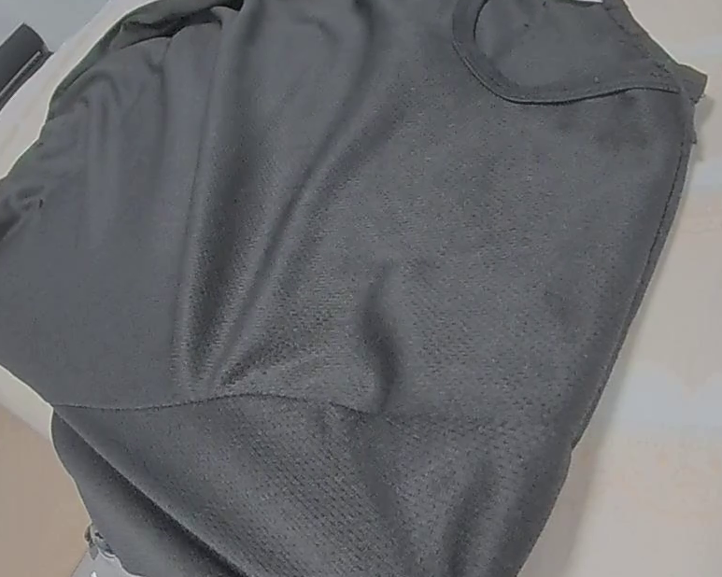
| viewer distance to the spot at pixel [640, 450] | 9.0 cm. |
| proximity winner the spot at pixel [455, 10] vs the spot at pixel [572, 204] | The spot at pixel [572, 204]. |
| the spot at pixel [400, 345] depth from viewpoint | 12.7 cm. |
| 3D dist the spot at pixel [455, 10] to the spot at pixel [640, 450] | 22.0 cm. |
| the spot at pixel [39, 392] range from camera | 20.4 cm. |
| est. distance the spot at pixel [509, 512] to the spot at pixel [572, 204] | 9.1 cm. |
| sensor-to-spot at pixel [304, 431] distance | 12.5 cm. |
